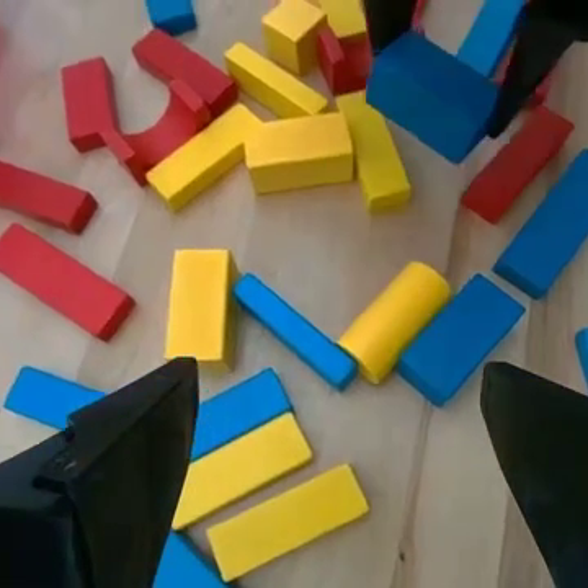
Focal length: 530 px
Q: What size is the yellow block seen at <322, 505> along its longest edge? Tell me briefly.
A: Around 7.5 cm, longest side.
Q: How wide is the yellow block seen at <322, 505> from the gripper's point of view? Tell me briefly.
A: Something like 2.4 cm.
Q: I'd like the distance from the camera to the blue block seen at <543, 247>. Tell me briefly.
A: Roughly 28.4 cm.
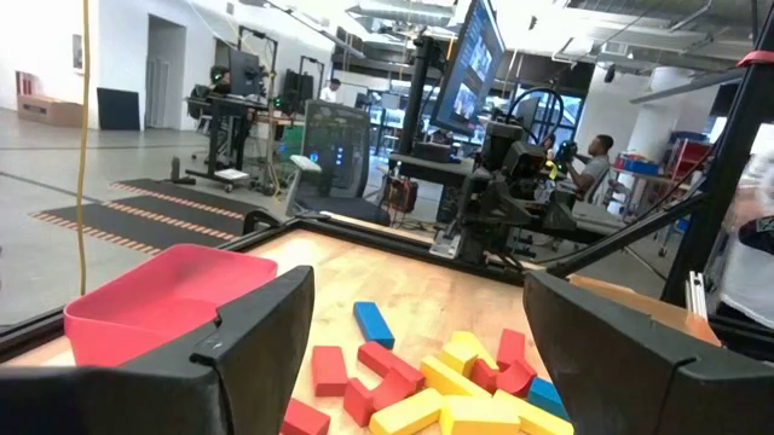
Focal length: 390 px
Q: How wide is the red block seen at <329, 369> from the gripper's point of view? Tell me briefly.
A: Something like 3.2 cm.
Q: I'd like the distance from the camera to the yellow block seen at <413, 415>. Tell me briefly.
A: Roughly 34.2 cm.
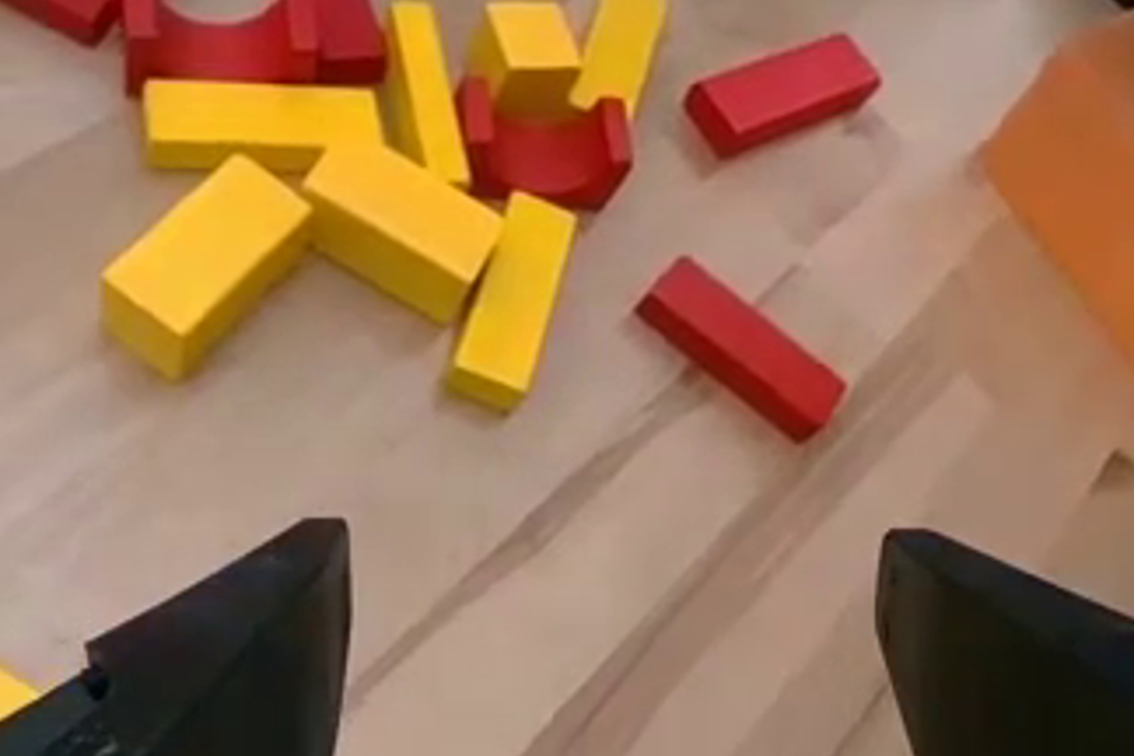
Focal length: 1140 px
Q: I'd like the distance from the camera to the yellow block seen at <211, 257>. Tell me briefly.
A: Roughly 32.7 cm.
